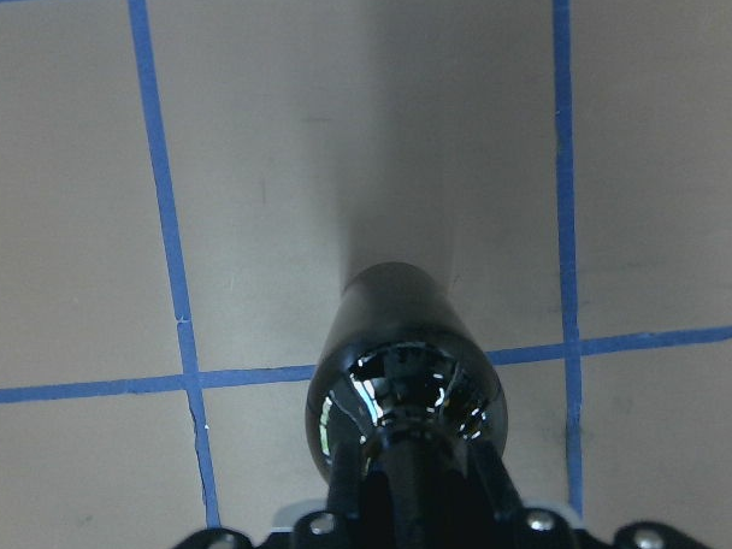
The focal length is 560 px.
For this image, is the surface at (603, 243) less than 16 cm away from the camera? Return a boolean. False
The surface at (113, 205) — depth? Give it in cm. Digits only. 33.5
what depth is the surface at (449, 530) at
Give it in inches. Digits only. 4.8
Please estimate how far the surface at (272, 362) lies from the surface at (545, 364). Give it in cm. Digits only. 17.3
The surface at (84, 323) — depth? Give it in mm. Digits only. 349
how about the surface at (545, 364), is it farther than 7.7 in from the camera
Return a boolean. True
